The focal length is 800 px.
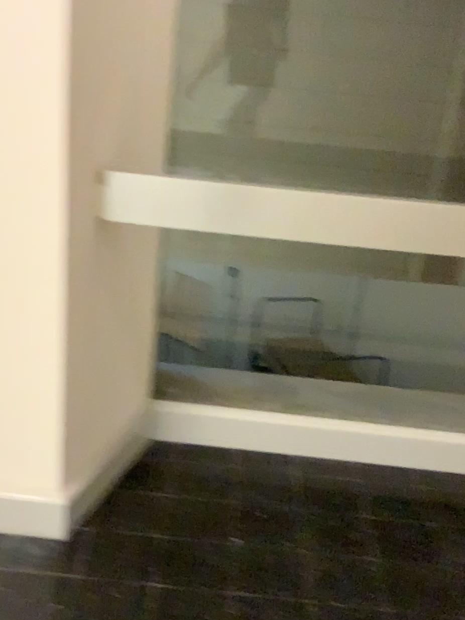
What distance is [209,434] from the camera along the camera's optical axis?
2.62 m

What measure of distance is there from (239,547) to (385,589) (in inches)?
16.1

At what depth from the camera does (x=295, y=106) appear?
91.4 inches

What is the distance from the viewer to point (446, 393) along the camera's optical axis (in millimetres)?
2880

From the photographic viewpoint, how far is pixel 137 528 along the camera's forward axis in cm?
220

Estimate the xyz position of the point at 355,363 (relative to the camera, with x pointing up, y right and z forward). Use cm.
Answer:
(-19, 45, 290)

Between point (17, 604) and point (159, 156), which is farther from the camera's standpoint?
point (159, 156)

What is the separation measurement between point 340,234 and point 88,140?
0.65 meters

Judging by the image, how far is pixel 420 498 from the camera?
2495 mm

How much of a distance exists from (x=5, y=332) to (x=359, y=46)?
4.03 ft

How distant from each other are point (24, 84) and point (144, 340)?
0.92 meters

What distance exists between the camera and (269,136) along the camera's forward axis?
7.71 feet

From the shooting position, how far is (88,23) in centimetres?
179

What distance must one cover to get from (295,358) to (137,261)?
852mm

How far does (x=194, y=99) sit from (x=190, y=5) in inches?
9.5

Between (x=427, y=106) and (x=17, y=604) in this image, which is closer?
(x=17, y=604)

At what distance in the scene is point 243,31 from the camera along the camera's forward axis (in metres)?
2.26

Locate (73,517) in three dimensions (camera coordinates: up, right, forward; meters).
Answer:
(-0.57, -0.44, 2.15)

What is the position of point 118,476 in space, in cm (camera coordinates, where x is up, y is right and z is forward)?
(-50, -35, 239)

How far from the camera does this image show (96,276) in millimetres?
2091
